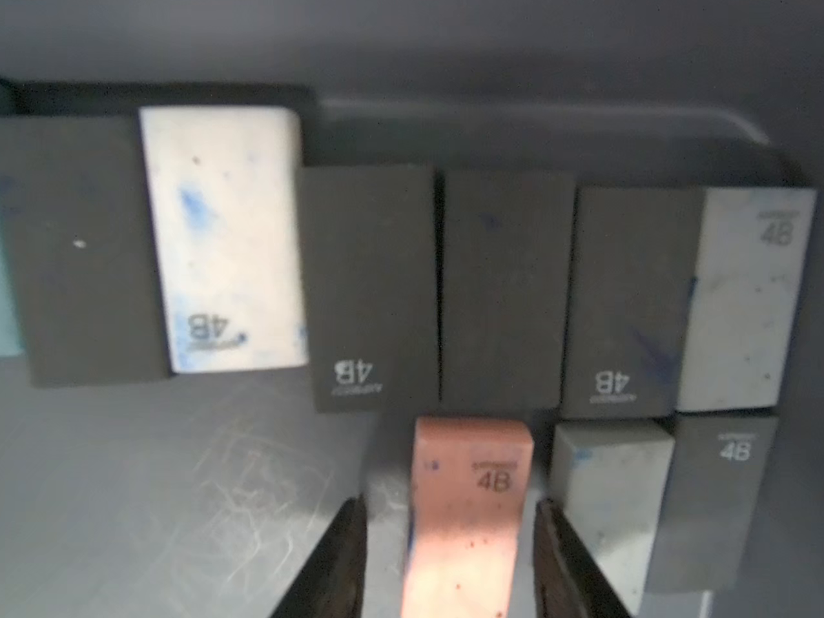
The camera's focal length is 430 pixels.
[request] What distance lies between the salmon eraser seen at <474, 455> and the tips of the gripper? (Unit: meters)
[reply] 0.017 m.
